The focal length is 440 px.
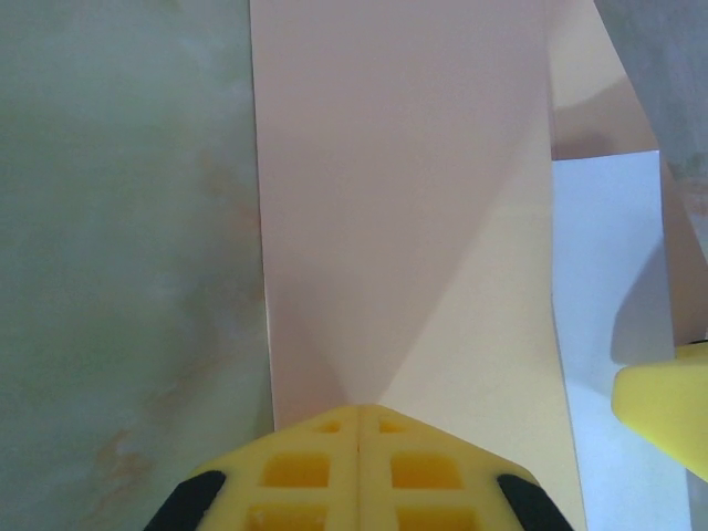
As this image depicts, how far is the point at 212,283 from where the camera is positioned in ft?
0.270

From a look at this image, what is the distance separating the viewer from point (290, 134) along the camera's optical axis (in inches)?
3.69

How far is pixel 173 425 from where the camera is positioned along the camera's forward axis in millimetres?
76

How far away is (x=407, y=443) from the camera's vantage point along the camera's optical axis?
7.4cm

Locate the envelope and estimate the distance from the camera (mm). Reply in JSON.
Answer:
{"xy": [409, 210], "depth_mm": 110}

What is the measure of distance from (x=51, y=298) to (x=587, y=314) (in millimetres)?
145

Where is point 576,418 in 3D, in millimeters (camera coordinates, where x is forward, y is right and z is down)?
(143, 74, 51)

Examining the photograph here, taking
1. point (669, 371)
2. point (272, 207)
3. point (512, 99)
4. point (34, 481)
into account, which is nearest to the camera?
point (34, 481)

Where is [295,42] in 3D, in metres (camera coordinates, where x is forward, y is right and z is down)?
(0.096, -0.013, -0.049)

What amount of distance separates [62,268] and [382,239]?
0.212ft

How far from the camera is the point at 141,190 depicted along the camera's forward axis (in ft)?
0.250

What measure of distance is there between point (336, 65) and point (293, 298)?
0.055 meters

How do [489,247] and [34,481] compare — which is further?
[489,247]

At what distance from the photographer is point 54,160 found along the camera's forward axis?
0.069m

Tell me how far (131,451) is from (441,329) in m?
0.074

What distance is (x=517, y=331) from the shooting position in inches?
5.15

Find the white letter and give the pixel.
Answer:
[614,310]

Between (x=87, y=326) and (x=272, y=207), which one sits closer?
(x=87, y=326)

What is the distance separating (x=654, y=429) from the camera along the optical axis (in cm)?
11.5
